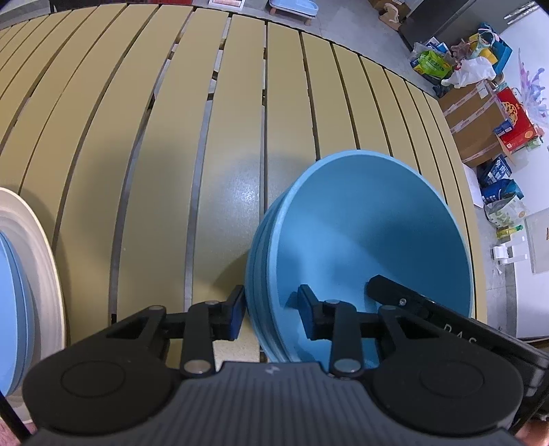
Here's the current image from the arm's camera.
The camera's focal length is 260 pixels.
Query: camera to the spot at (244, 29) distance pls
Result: From the viewpoint of this photo, the spot at (244, 29) is 10.9 inches away.
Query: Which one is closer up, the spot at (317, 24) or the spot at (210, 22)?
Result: When the spot at (317, 24) and the spot at (210, 22) are compared by distance to the camera, the closer is the spot at (210, 22).
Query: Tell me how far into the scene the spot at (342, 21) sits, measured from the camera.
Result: The distance between the lens and the spot at (342, 21) is 54.9 inches.
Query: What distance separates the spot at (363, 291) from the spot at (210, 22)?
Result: The Euclidean distance from the spot at (363, 291) to the spot at (210, 22) measures 14.9 inches.
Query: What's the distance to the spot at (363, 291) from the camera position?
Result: The spot at (363, 291) appears at a camera distance of 7.4 inches.
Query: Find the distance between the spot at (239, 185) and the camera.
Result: The estimated depth of the spot at (239, 185) from the camera is 8.4 inches.
